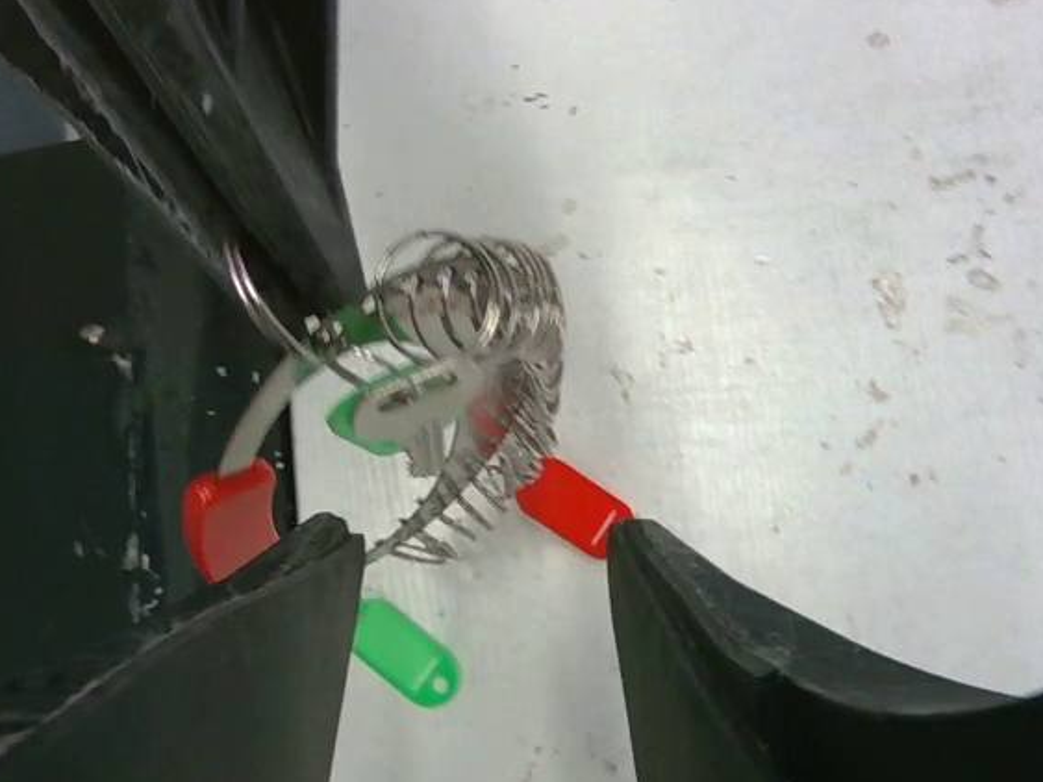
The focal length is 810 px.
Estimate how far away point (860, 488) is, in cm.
28.0
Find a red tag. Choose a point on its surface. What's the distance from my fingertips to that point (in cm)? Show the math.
Where the fingertips would meet: at (479, 533), depth ≈ 14.9 cm
Red tag: at (564, 501), depth ≈ 28.4 cm
Ahead = object depth - fingertip depth = 28.4 - 14.9 = 13.5 cm
Right of the fingertips ≈ 2.7 cm
Down from the fingertips ≈ 0.5 cm
Straight-line distance = sqrt(ahead^2 + right^2 + down^2) = sqrt(13.5^2 + 2.7^2 + 0.5^2) = 13.8 cm
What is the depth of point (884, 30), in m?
0.301
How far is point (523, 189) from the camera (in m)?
0.312
